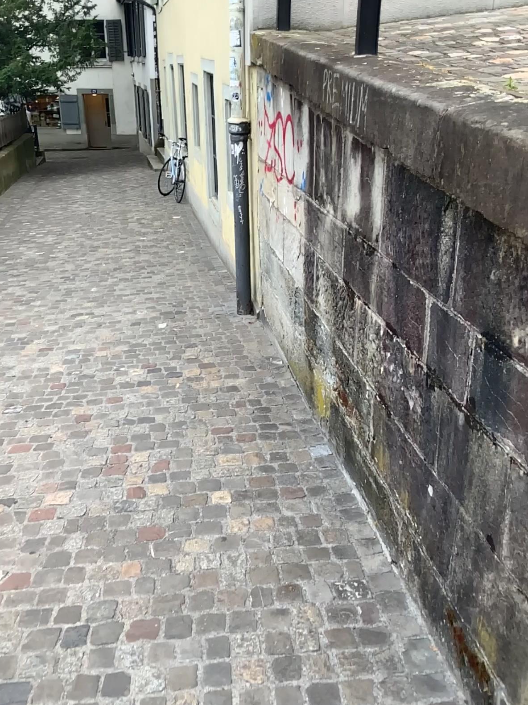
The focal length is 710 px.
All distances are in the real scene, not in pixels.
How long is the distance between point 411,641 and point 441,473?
532 millimetres

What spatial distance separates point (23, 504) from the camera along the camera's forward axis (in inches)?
114

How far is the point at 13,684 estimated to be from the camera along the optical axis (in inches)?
77.4

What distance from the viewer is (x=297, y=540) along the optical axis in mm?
2576

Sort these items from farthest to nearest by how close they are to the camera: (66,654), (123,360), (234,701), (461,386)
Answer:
(123,360) > (66,654) > (234,701) > (461,386)

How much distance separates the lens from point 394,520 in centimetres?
235

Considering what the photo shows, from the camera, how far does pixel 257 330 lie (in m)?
4.85

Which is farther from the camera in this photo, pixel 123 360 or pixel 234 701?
pixel 123 360

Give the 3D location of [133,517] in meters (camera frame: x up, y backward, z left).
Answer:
(-0.64, -2.76, 0.50)

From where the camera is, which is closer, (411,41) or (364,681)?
(364,681)

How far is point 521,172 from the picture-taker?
126cm

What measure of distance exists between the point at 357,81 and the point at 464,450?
3.87 feet

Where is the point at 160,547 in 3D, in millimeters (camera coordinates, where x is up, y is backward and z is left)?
(-701, -2567, 373)

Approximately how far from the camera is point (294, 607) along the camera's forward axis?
224 cm

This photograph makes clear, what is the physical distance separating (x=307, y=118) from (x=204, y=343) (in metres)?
1.83

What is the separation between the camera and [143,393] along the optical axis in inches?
154

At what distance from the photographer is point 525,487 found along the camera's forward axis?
148 cm

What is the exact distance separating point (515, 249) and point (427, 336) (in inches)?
20.7

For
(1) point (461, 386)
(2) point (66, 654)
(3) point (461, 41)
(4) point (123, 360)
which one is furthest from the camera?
(4) point (123, 360)

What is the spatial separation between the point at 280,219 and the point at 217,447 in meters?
1.47

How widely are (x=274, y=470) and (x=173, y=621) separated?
3.19ft

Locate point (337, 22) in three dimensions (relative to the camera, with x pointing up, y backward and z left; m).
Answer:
(2.03, -4.35, -0.45)
